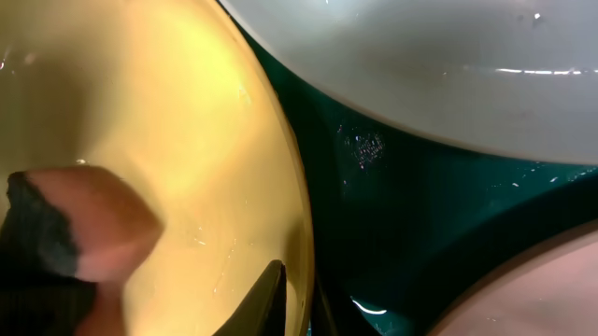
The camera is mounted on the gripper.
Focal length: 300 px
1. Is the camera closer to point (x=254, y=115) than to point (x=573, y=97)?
No.
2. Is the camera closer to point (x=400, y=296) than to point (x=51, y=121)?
Yes.
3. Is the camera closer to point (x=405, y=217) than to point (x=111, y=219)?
Yes.
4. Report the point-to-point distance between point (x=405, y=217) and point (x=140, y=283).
11.1 cm or so.
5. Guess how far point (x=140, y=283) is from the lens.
It's 12.8 cm away.
